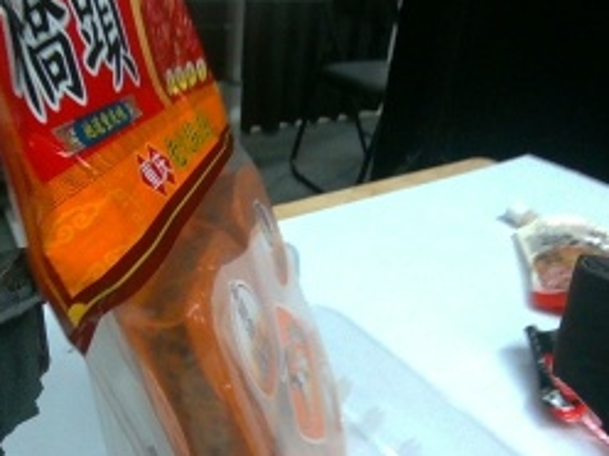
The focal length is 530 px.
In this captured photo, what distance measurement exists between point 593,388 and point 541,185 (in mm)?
603

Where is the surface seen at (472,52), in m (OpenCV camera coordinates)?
(0.446, -0.471, 1.507)

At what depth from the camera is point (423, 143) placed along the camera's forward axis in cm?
168.6

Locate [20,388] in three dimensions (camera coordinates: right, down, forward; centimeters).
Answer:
(-4.3, 2.4, 7.5)

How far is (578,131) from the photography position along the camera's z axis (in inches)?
51.85

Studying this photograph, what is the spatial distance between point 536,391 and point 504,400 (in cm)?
2.6

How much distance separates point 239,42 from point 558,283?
1.517m

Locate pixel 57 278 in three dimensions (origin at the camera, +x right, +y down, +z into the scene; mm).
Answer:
(-36, 7, 75)

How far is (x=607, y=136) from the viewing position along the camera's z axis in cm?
125.9

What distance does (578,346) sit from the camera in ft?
0.293

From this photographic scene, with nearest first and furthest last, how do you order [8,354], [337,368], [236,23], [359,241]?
[8,354] < [337,368] < [359,241] < [236,23]

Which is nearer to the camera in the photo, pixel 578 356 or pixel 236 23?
pixel 578 356

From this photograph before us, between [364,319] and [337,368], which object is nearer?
[337,368]

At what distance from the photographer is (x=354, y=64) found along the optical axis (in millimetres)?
2000

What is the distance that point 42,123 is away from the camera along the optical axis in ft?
0.252

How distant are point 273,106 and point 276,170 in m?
0.492

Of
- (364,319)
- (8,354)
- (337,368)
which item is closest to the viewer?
(8,354)

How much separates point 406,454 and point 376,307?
139mm

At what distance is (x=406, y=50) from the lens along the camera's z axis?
5.032 feet

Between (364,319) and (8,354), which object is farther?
(364,319)

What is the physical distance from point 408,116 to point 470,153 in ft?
0.678

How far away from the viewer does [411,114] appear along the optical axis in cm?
162.9

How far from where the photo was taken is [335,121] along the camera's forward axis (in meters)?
2.814
